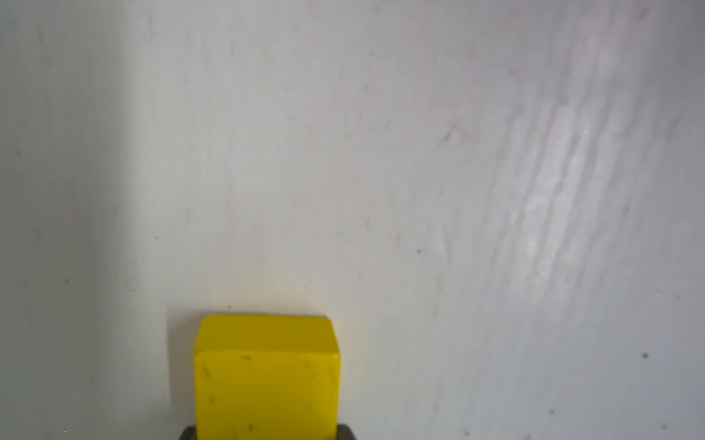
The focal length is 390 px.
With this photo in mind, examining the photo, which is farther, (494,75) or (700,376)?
(700,376)

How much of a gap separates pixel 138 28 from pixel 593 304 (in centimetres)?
10.9

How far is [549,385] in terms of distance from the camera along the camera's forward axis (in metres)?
0.100

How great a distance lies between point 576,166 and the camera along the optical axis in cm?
8.7

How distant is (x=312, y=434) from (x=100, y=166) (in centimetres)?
7.1

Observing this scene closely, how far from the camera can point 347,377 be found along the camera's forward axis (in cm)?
9.6

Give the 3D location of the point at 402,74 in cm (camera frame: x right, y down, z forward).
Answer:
(0.9, -2.6, 7.9)

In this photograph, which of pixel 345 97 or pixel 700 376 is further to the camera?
pixel 700 376

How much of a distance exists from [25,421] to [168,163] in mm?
84

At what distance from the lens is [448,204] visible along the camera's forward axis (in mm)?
87

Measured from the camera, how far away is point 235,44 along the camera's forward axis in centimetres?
7.4

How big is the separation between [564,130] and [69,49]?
9.9 centimetres

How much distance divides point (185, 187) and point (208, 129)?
0.52 inches

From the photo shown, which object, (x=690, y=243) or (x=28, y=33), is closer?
(x=28, y=33)

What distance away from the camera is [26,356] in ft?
0.284

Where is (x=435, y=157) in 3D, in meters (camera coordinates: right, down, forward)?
(0.016, -0.012, 0.084)

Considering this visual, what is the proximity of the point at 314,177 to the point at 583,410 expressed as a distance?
0.263 feet

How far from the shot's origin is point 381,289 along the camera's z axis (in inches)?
3.57

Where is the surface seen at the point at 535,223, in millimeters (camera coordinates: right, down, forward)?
(36, 1, 89)

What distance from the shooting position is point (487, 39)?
0.259ft

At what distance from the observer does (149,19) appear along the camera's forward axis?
0.071 metres
